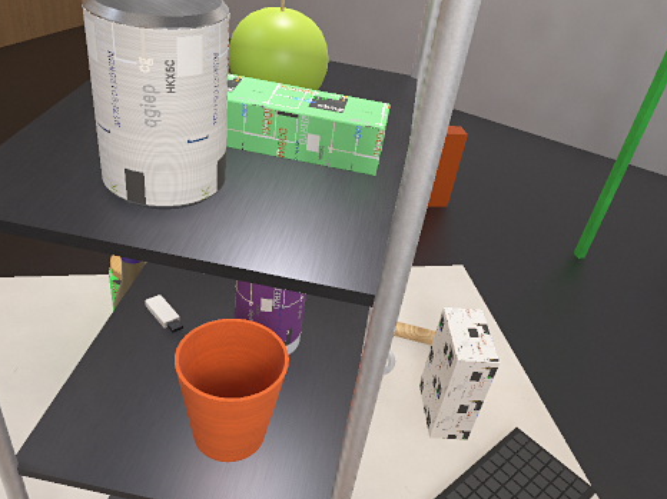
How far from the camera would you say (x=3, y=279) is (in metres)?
1.016

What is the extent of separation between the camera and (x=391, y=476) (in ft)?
2.646

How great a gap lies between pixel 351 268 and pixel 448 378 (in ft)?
1.668

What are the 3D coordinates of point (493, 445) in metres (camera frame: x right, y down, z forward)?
(0.227, 0.280, 0.870)

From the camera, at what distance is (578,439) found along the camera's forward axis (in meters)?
2.085

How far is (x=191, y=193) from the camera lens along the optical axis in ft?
1.175

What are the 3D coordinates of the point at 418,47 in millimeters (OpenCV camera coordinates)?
(79, -187, 577)

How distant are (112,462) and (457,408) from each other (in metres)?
0.484

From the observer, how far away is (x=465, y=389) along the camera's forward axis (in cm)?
80.6

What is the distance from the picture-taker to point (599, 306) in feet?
8.867

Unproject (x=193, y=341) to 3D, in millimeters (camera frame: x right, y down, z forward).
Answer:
(-113, 74, 496)

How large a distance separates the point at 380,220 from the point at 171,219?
0.411 ft

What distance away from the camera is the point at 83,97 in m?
0.467

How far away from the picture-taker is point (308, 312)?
0.670 meters

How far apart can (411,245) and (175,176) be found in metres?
0.142

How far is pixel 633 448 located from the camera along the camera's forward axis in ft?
6.840
